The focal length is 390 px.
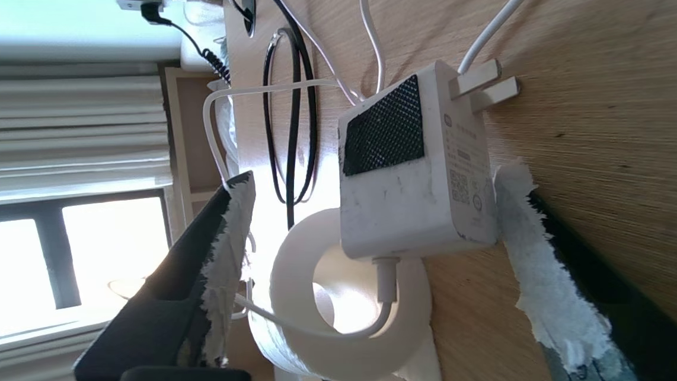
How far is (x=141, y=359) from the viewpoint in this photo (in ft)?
0.21

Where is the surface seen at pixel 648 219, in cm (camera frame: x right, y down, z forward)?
(8.0, 0.8, 9.7)

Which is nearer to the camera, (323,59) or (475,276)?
(475,276)

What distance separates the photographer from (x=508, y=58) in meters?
0.13

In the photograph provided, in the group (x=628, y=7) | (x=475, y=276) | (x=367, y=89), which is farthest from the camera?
(x=367, y=89)

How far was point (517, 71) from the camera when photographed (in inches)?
5.05

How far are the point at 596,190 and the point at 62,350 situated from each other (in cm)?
246.4

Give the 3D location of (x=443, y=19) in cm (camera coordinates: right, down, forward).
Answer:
(4.3, -7.0, 16.0)

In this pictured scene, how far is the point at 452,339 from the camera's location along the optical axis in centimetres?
18.1

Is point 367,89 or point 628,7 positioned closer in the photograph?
point 628,7

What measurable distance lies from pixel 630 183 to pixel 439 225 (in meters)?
0.05

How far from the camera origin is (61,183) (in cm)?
187.0

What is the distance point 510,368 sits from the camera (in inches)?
5.80

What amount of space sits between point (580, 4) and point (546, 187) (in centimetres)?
5.3

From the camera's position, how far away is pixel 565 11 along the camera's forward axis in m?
0.11

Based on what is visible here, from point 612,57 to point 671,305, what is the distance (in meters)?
0.07

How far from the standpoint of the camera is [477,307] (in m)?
0.16

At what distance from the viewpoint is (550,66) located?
0.12m

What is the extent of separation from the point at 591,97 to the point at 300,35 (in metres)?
0.24

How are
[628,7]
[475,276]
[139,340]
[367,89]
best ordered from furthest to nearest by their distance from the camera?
[367,89] → [475,276] → [628,7] → [139,340]

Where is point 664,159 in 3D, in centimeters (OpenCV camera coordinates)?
(8.0, -0.7, 9.3)
